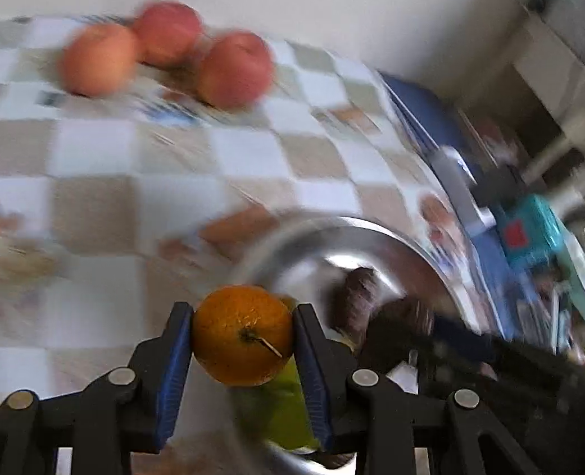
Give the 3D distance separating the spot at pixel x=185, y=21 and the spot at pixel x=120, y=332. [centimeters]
about 29.4 centimeters
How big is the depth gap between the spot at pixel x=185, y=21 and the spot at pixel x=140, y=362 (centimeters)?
about 20.3 centimeters
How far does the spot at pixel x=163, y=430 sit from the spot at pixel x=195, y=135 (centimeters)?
about 26.3 centimeters
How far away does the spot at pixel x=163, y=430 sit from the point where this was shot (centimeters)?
about 6.6 centimeters
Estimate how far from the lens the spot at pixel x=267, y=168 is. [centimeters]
about 29.9 centimeters
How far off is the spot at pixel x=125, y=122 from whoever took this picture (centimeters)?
about 25.8 centimeters
